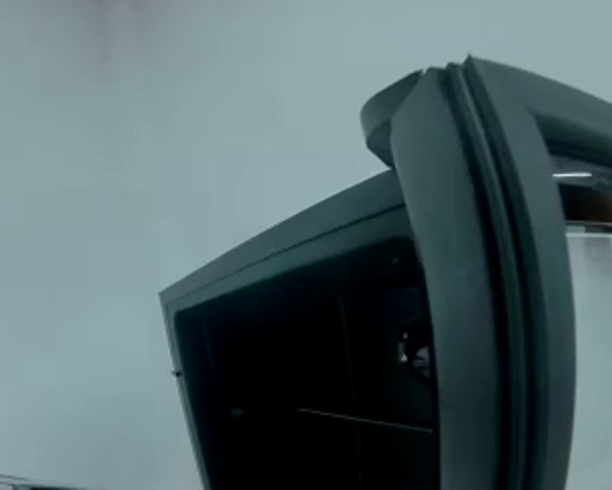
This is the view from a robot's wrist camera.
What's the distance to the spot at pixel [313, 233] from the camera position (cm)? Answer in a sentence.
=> Relative to the camera, the spot at pixel [313, 233] sits at a depth of 20.5 centimeters.
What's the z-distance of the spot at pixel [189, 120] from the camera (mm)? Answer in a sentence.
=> The distance between the lens and the spot at pixel [189, 120] is 942 millimeters.
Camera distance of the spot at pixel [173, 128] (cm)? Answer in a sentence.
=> The camera is separated from the spot at pixel [173, 128] by 96.9 centimeters.
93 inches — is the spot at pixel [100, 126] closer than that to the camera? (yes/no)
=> yes
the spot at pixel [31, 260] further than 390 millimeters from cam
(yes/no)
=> yes
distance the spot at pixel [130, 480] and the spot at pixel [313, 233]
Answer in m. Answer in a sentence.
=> The Euclidean distance from the spot at pixel [130, 480] to the spot at pixel [313, 233] measures 1.020 meters.
